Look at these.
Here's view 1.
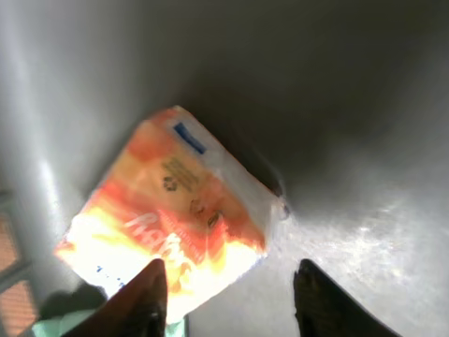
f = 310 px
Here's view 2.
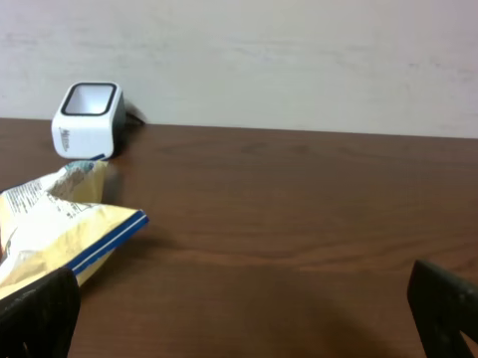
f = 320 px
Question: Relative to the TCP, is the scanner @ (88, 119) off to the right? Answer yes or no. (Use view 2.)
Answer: no

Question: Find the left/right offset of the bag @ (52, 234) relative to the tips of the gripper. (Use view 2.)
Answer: Close to 5.6 inches left.

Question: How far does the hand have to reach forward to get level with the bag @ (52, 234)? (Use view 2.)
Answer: Looks like 5.2 inches.

